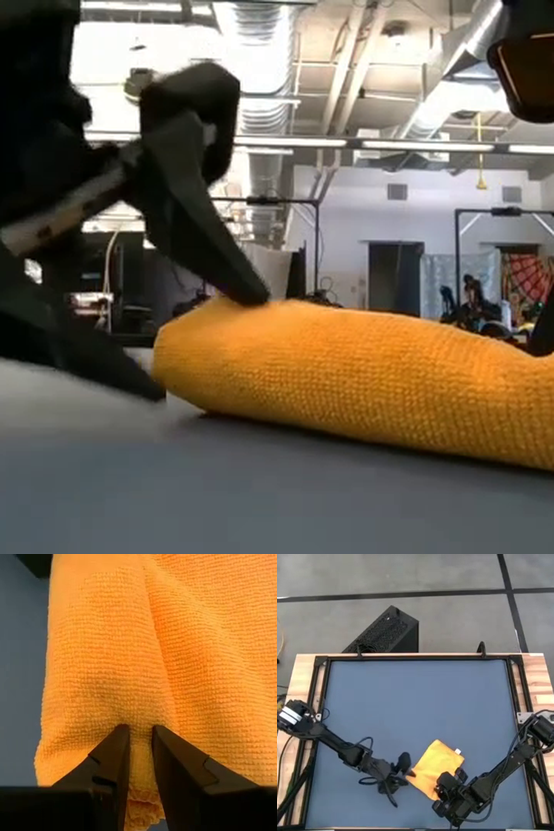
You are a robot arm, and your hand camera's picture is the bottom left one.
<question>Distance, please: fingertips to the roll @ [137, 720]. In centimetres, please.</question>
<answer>0.9</answer>
